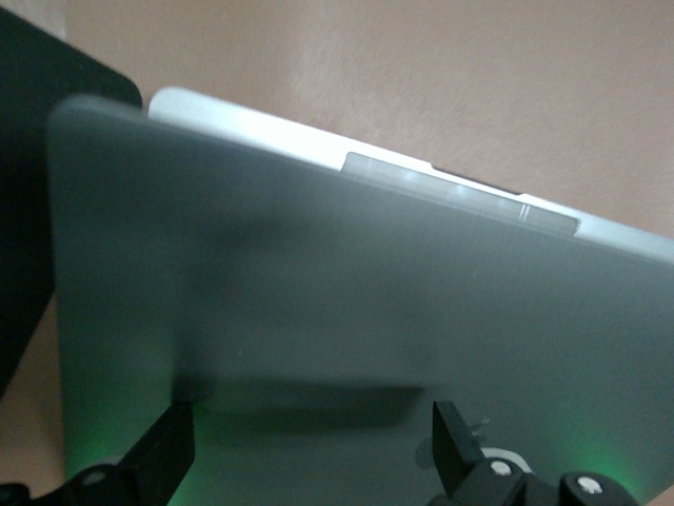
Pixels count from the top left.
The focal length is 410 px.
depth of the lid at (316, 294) approximately 13 centimeters
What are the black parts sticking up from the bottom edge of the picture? The gripper's fingers
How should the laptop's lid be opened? Gently, by its front edge
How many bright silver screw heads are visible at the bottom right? There are two bright silver screw heads.
